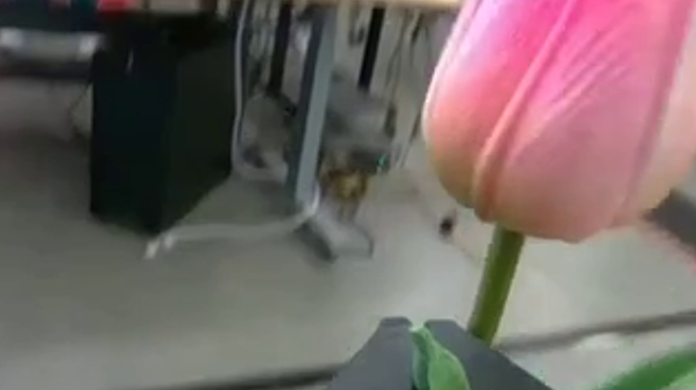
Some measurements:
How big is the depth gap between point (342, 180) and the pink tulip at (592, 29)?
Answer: 9.0ft
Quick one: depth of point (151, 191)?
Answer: 7.2ft
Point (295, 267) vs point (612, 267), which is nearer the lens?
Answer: Point (295, 267)
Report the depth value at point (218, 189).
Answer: 8.6ft
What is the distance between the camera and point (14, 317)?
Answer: 5.9ft
